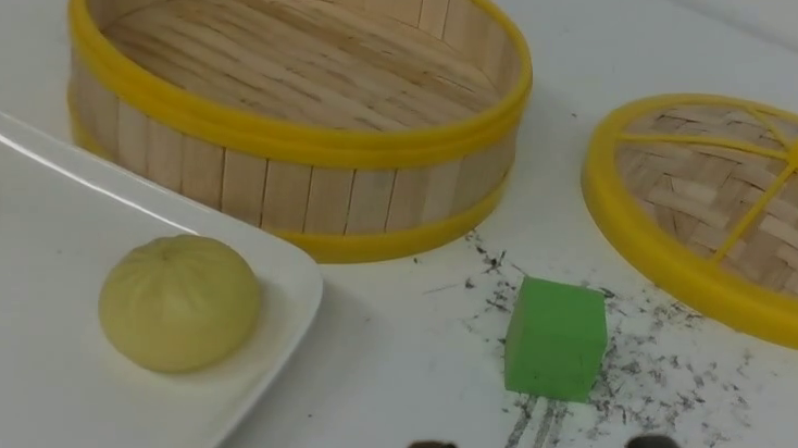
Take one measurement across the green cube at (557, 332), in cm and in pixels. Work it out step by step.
Actual size ≈ 4.6 cm
Opposite edges: (545, 395), (567, 285)
Size in the image = √((567 − 545)² + (395 − 285)²) = 112 px
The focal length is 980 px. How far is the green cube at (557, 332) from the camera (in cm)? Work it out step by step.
Distance = focal length × actual size / size in the image = 980 × 4.6 / 112 = 40.2 cm
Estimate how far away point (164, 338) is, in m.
0.350
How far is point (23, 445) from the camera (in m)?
0.328
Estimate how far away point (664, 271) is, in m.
0.477
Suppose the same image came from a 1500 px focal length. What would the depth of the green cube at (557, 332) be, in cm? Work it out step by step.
Distance = focal length × actual size / size in the image = 1500 × 4.6 / 112 = 61.6 cm
